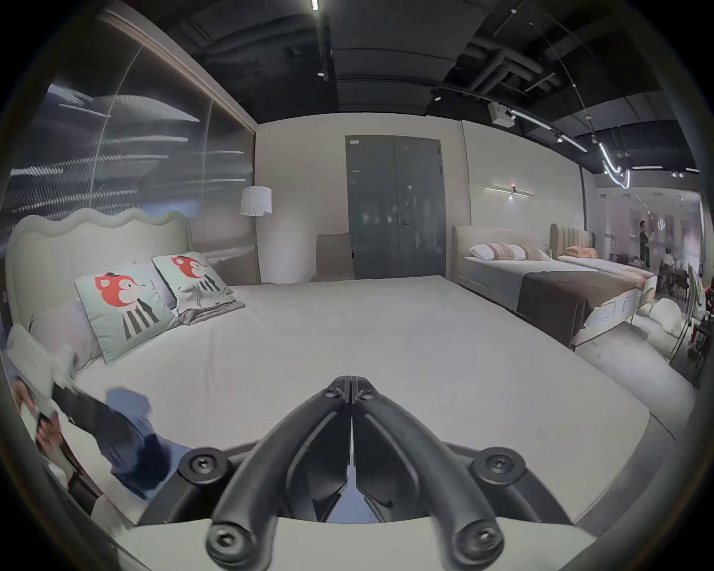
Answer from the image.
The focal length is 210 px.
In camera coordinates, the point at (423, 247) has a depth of 298 cm.
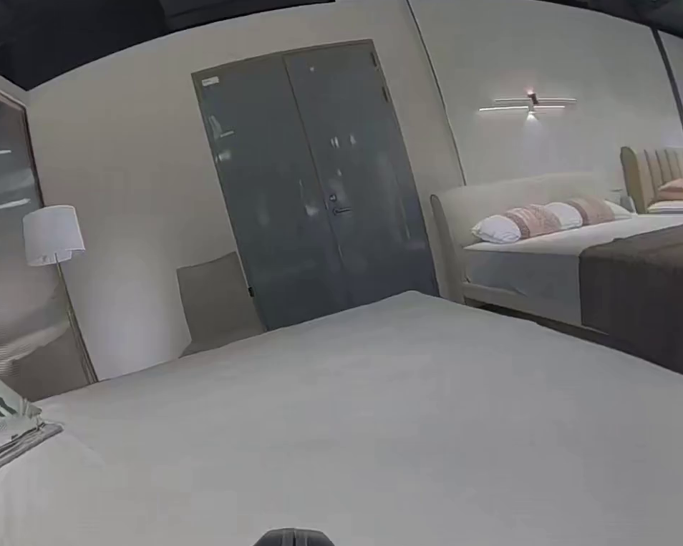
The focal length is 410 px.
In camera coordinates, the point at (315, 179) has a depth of 305 cm.
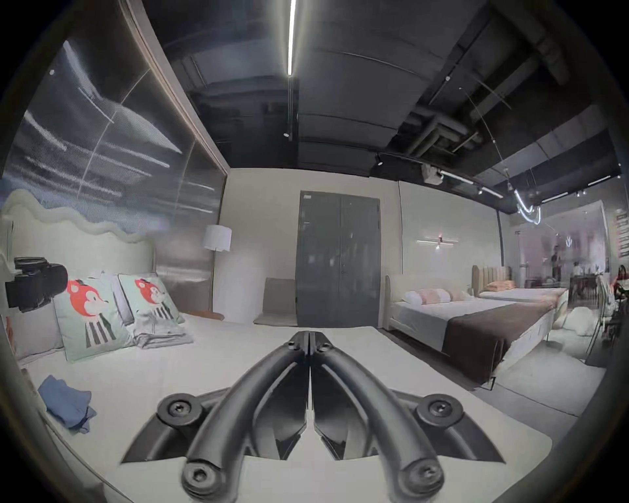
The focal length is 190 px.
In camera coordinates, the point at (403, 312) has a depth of 244 cm.
